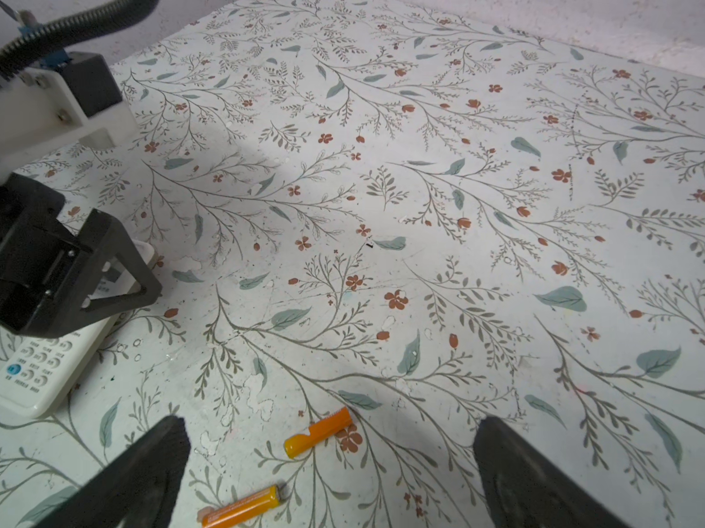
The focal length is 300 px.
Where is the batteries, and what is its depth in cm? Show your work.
Location: (318, 431)
Edge pixels: (285, 451), (350, 414)
Apparent size = √((350 - 285)² + (451 - 414)²) = 75 px
Real size ≈ 4.3 cm
Depth = focal length × real size / apparent size = 300 × 4.3 / 75 = 17.2 cm
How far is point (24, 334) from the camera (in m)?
0.152
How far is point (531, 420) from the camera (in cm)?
18.6
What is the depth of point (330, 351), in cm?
21.7
